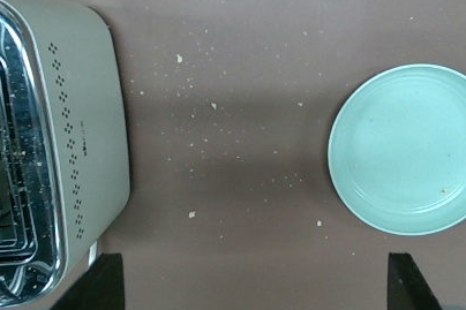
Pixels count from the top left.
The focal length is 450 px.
Question: If the image were cropped to keep only x >= width / 2, would the toaster at <16, 80> be cut out?
Answer: yes

Question: If you had to point to where the mint-green plate at <415, 149> is, would you point left or right of centre?
Answer: right

Question: Which half of the photo, right or left, would you crop off to get rid of the toaster at <16, 80>?
Answer: left

Question: Pushing the mint-green plate at <415, 149> from its right side in the image, would it travel toward the edge or the middle of the photo?
Answer: the middle

